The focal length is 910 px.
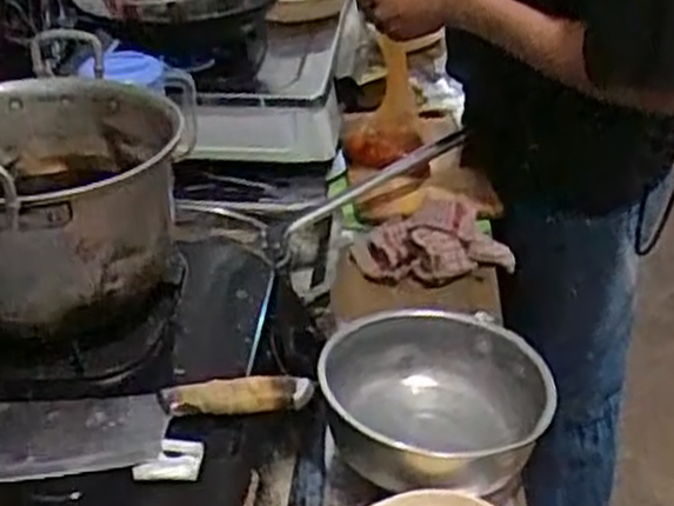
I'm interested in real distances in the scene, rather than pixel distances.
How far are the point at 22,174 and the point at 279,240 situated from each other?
0.296 meters

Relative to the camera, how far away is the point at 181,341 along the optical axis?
0.732 metres

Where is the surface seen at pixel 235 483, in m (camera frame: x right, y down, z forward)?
(-0.072, 0.163, 0.641)

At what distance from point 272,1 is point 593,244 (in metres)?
0.528

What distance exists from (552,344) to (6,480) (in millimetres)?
795

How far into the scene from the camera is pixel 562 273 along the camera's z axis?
121.0 cm

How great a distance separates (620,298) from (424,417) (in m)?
0.485

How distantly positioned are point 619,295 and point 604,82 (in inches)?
10.88

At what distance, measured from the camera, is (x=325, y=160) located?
1.190 metres

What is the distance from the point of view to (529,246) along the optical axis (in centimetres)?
119.8

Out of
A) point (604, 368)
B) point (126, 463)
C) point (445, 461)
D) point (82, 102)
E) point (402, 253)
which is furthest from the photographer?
point (604, 368)

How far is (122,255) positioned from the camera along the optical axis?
673 millimetres

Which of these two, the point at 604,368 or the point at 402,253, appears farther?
the point at 604,368

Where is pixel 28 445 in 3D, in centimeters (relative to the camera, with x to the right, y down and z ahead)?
(-21.5, 13.4, 62.8)

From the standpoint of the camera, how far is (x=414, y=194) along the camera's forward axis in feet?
3.613

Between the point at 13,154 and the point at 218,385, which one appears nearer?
the point at 218,385

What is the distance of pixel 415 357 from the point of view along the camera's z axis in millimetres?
829

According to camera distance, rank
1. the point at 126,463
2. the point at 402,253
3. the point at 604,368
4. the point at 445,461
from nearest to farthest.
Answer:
the point at 126,463
the point at 445,461
the point at 402,253
the point at 604,368

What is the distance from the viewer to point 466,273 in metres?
0.996

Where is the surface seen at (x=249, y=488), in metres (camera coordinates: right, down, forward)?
(-0.062, 0.169, 0.649)

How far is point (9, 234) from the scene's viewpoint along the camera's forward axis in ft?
2.026

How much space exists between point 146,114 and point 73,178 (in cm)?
9.6
